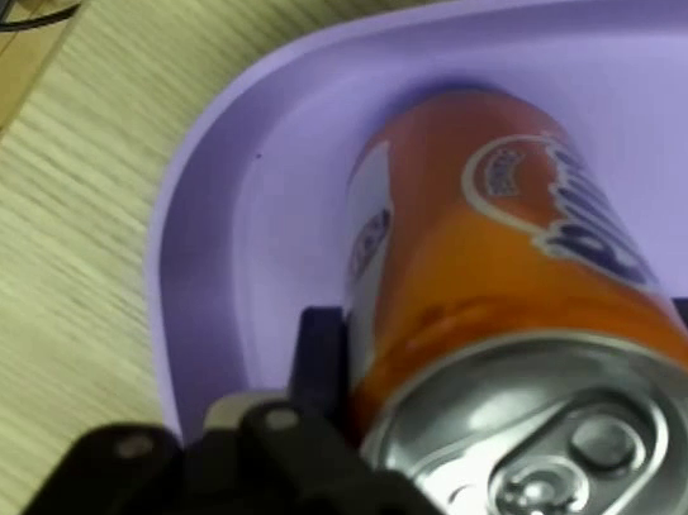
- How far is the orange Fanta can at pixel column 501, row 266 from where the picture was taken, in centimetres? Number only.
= 13.7
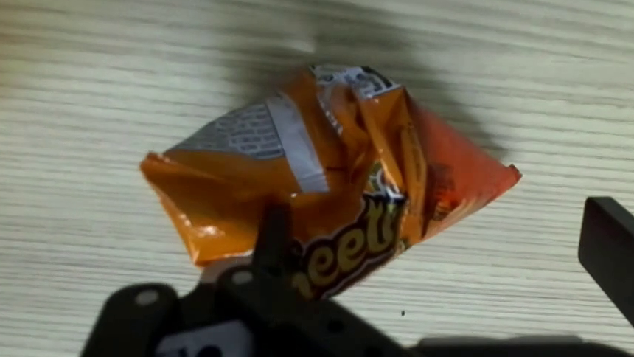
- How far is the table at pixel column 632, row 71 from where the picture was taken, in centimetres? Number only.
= 19.5
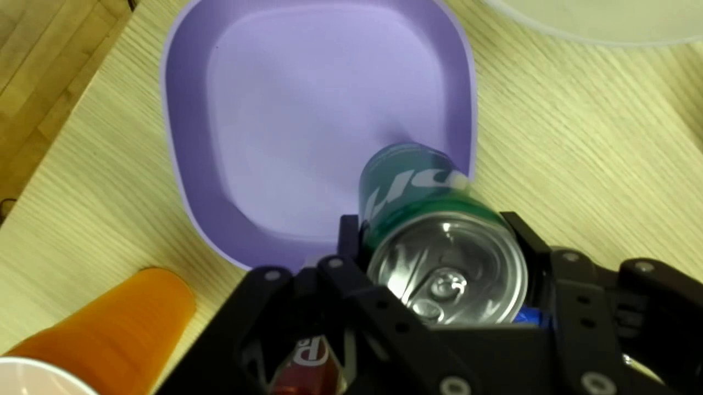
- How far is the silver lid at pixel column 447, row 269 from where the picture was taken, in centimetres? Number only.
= 13.2
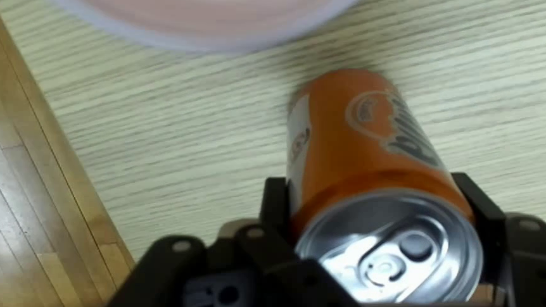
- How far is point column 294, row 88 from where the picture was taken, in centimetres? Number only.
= 21.9
